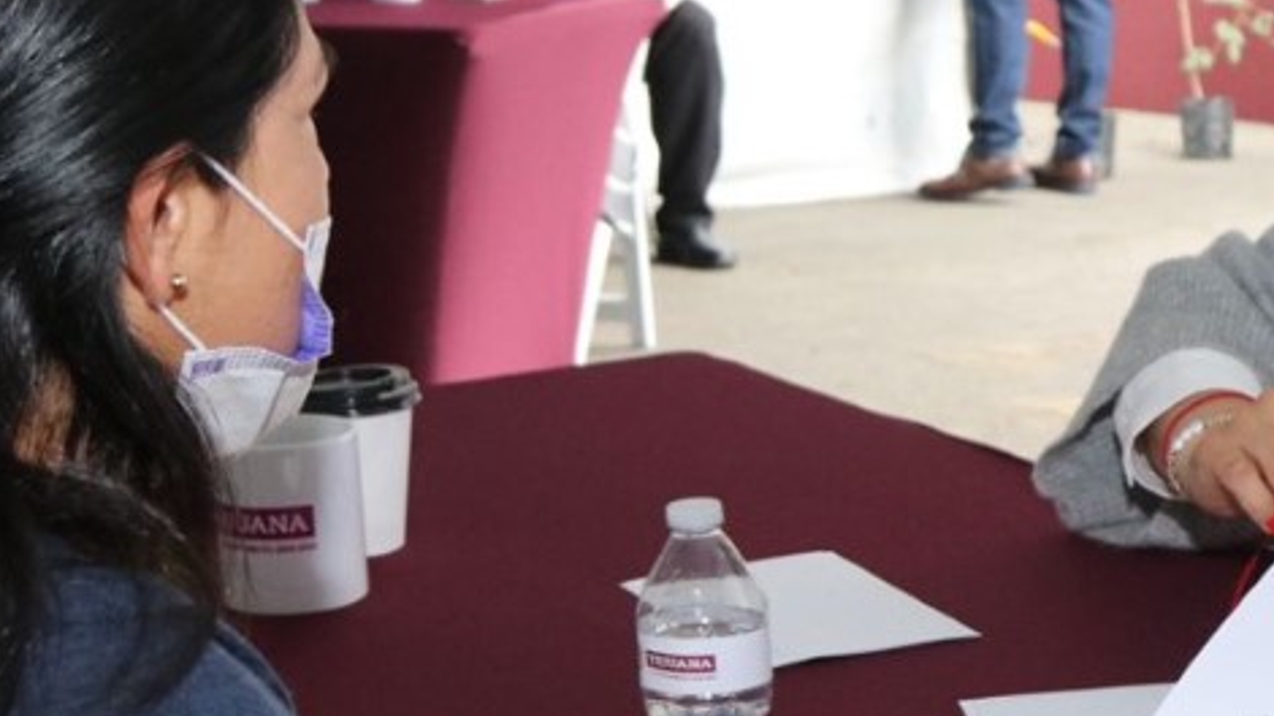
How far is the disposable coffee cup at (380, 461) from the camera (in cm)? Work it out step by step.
Edges: (387, 364), (367, 558)
Actual size ≈ 11.5 cm
Size in pixels = √((387 − 367)² + (558 − 364)²) = 195 px
Focal length ≈ 3020 px
Distance = focal length × actual size / size in pixels = 3020 × 11.5 / 195 = 178.1 cm
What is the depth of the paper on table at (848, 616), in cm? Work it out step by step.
Edges: (772, 664), (977, 634)
Actual size ≈ 11.3 cm
Size in pixels = √((977 − 772)² + (664 − 634)²) = 207 px
Distance = focal length × actual size / size in pixels = 3020 × 11.3 / 207 = 164.9 cm
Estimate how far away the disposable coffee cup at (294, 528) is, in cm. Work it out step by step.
Edges: (301, 414), (301, 616)
Actual size ≈ 11.2 cm
Size in pixels = 616 − 414 = 202 px
Distance = focal length × actual size / size in pixels = 3020 × 11.2 / 202 = 167.4 cm
